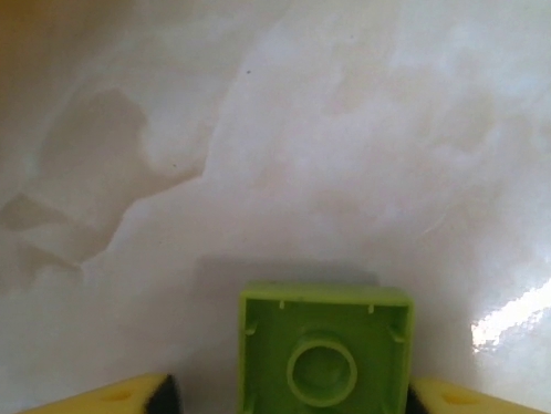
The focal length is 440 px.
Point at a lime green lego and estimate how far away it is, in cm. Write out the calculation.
Pixel: (324, 349)
Opposite edges: (240, 390), (405, 394)
Size in pixels = sqrt((405 - 240)**2 + (394 - 390)**2) = 165 px
Physical size ~ 3.1 cm
Distance from the camera = focal length * physical size / size in pixels = 440 * 3.1 / 165 = 8.3 cm
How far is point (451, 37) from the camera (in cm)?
8.4
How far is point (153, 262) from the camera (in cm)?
9.3
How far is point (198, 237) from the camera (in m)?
0.092
